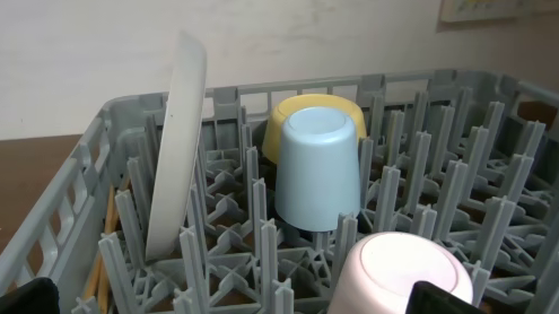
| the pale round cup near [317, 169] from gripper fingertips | 0.197 m |
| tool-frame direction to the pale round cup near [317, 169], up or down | down |
